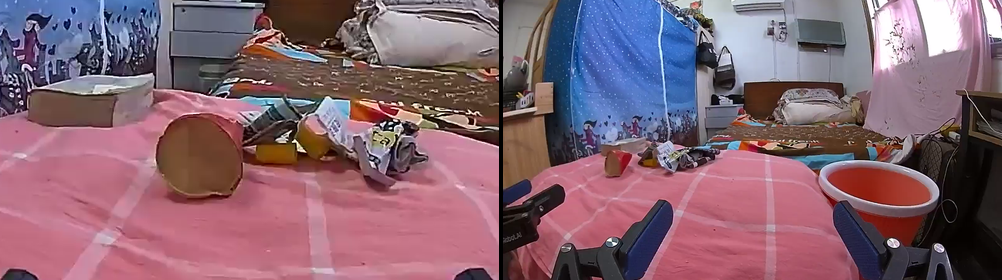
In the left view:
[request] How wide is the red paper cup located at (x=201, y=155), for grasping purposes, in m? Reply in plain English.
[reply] Width-wise, the red paper cup located at (x=201, y=155) comes in at 0.052 meters.
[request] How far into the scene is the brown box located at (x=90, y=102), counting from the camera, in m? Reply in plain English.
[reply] Seen from the camera, the brown box located at (x=90, y=102) lies at a depth of 0.406 meters.
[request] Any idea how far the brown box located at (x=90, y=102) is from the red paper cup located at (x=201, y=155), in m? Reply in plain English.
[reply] The distance of the brown box located at (x=90, y=102) from the red paper cup located at (x=201, y=155) is about 0.176 meters.
